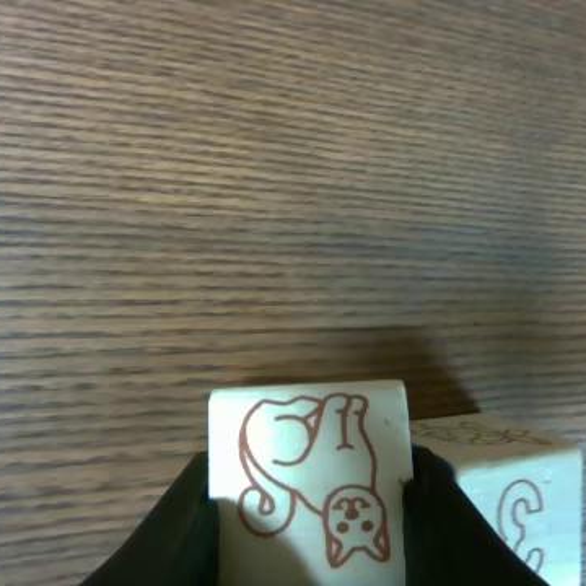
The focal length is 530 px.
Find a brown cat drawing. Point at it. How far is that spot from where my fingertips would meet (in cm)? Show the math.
Where the fingertips would meet: pixel (313, 481), depth ≈ 9.5 cm
Brown cat drawing: pixel (305, 445), depth ≈ 7.8 cm
Ahead = object depth − fingertip depth = 7.8 − 9.5 = -1.7 cm
Right of the fingertips ≈ -0.1 cm
Down from the fingertips ≈ -1.1 cm
Straight-line distance = √(ahead² + right² + down²) = √((-1.7)² + (-0.1)² + (-1.1)²) = 2.0 cm
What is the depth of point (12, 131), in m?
0.094
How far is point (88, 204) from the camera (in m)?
0.099
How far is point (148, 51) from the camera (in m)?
0.103
